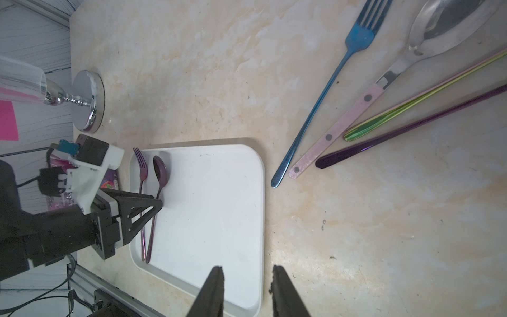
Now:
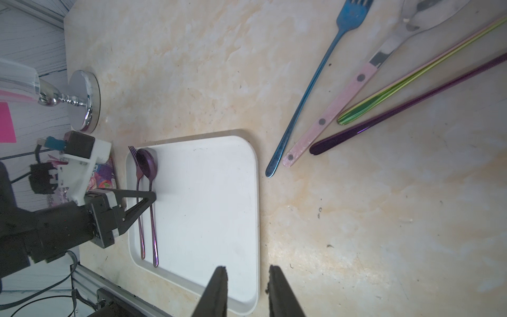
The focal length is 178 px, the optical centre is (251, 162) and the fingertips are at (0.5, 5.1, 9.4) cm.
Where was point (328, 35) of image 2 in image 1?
[337, 54]
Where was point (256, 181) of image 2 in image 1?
[263, 190]
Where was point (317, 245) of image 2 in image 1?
[320, 256]
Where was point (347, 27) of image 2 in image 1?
[355, 48]
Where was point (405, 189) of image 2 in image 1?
[408, 206]
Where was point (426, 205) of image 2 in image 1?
[427, 222]
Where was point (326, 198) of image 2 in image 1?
[330, 211]
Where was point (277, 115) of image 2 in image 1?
[284, 127]
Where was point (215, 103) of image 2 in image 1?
[223, 111]
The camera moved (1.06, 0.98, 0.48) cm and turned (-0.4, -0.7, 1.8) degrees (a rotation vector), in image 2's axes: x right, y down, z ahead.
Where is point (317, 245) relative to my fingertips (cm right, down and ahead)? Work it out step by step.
Match in image 1: (320, 256)
Lens distortion: small
With the camera's turn undone = (320, 256) rotated by (0.4, 0.7, -1.8) degrees = (325, 253)
Disparity in x = 325 - 317 = 8 px, too small to triangulate
Depth ~ 19.2 cm
Right of the camera ~ 7.1 cm
Down from the camera ~ 8.3 cm
Offset = (right, down, depth) - fingertips = (7.1, 8.3, 19.2) - (0.5, 5.1, 9.4) = (6.6, 3.2, 9.8) cm
Is that point where the fingertips would close? no
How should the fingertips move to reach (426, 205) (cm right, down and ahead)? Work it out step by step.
Match in image 1: (427, 222)
Lens distortion: small, but non-square pixels can throw off triangulation
Depth ~ 14.7 cm
Right of the camera ~ 14.6 cm
Down from the camera ~ 3.2 cm
Offset = (right, down, depth) - fingertips = (14.6, 3.2, 14.7) - (0.5, 5.1, 9.4) = (14.1, -1.9, 5.3) cm
Is that point where the fingertips would close? no
